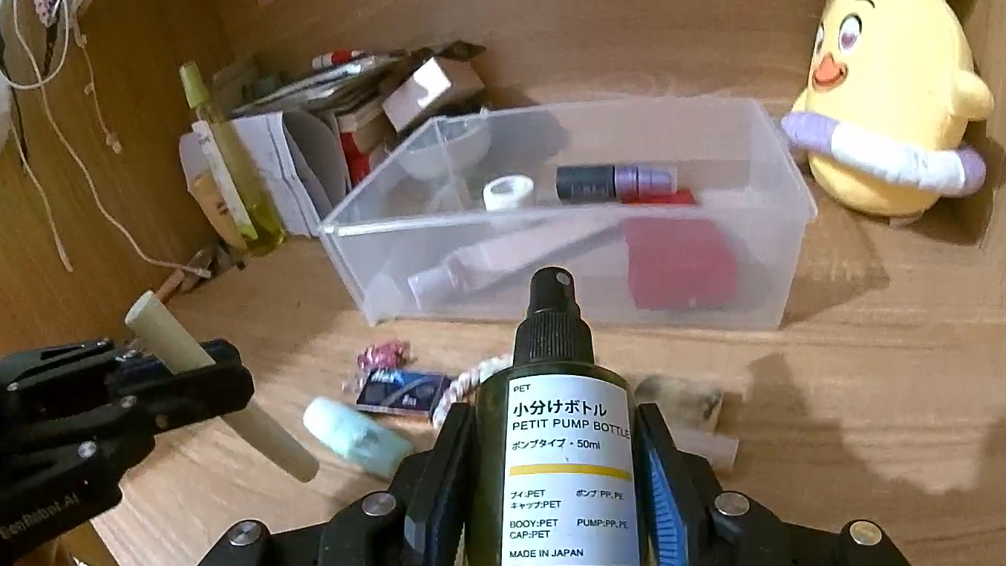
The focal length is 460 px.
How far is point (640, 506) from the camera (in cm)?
9.0
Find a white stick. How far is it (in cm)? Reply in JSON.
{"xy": [159, 332], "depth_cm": 11.2}
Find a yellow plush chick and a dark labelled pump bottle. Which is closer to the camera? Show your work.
Yellow plush chick: pixel (890, 67), depth ~ 19.0 cm
Dark labelled pump bottle: pixel (556, 524), depth ~ 7.8 cm
Comparison: 7.8 < 19.0
Closer to the camera: dark labelled pump bottle
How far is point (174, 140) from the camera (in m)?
0.383
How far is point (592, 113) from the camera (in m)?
0.315
